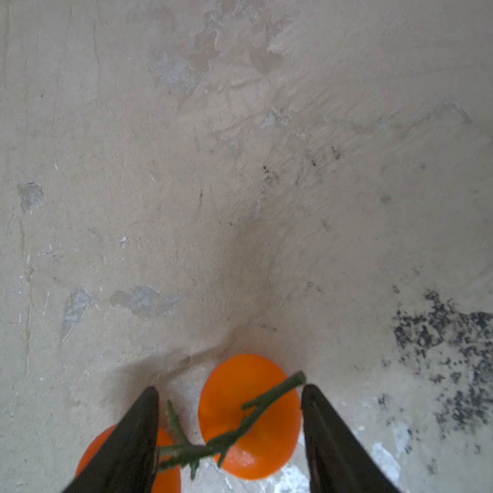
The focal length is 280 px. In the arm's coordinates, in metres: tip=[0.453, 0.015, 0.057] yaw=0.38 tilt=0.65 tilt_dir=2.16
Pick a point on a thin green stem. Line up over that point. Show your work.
Thin green stem: pixel (218, 444)
Spot straight below the gripper: (231, 387)
Error right in the picture ≈ -0.003 m
Error up in the picture ≈ -0.015 m
Picture right, in the arm's axes = (cos(yaw), sin(yaw)) = (cos(0.38), sin(0.38)) = (0.929, 0.371)
Picture up, in the arm's axes = (-sin(yaw), cos(yaw)) = (-0.371, 0.929)
Move = error right × picture right + error up × picture up = -0.003 × (0.929, 0.371) + (-0.015) × (-0.371, 0.929) = (0.003, -0.015) m
Goal = tip + move = (0.453, 0.015) + (0.003, -0.015) = (0.456, 0.000) m
Length of the move = √(0.003² + (-0.015)²) = 0.015 m
Lined up to begin with (within 0.02 m)? 0.015 < 0.02, so yes
